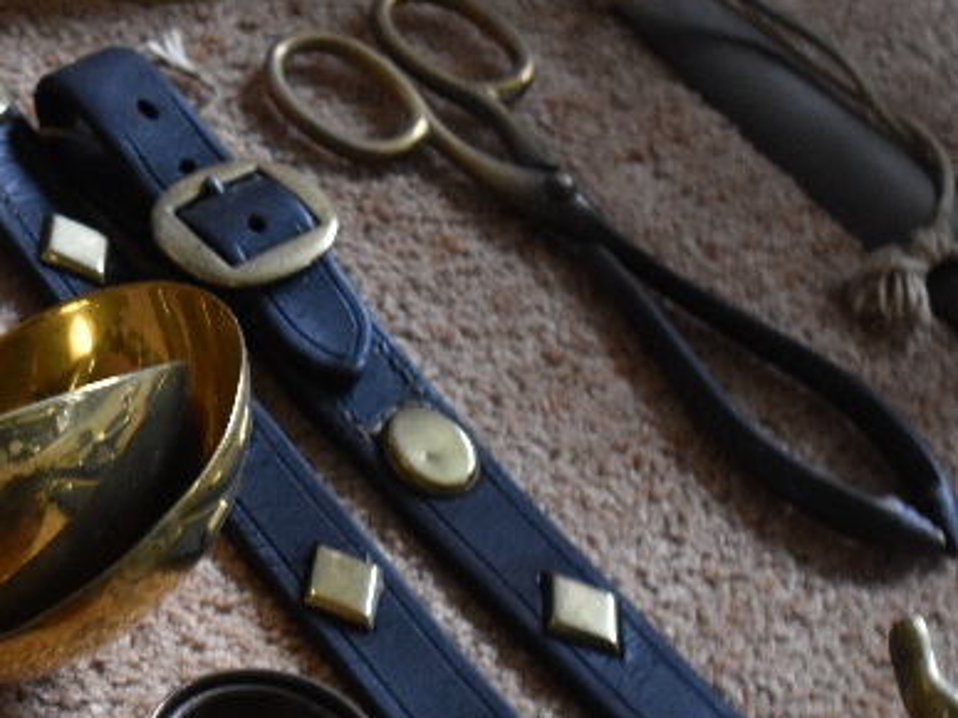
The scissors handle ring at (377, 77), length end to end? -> ~1.9 inches.
